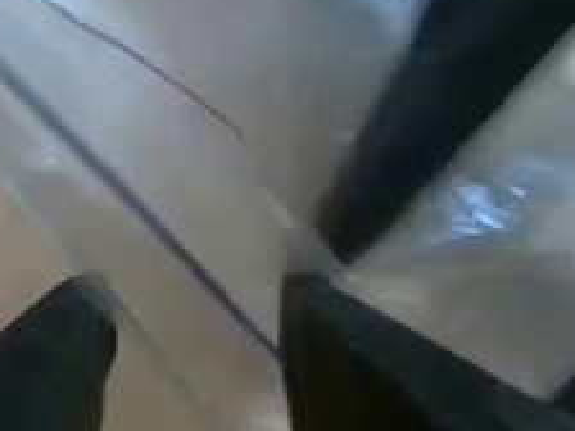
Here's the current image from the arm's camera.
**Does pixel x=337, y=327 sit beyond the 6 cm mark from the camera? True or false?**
True

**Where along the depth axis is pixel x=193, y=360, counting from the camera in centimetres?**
11.5 cm

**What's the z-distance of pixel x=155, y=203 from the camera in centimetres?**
12.0 cm

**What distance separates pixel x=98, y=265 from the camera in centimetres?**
11.1 cm

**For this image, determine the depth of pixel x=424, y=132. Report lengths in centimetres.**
12.2 cm

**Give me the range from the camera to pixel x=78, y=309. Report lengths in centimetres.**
8.8 cm

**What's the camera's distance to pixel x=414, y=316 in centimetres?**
14.1 cm

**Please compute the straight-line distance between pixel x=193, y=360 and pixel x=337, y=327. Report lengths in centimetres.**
3.3 cm

